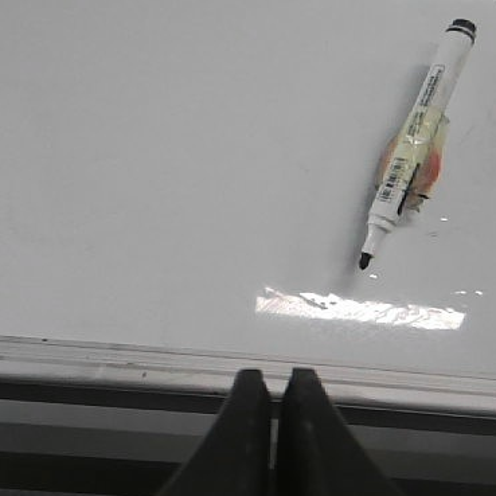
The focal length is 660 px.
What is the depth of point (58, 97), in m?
0.328
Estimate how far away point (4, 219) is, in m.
0.314
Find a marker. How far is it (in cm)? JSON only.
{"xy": [414, 161], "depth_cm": 31.9}
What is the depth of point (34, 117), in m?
0.325
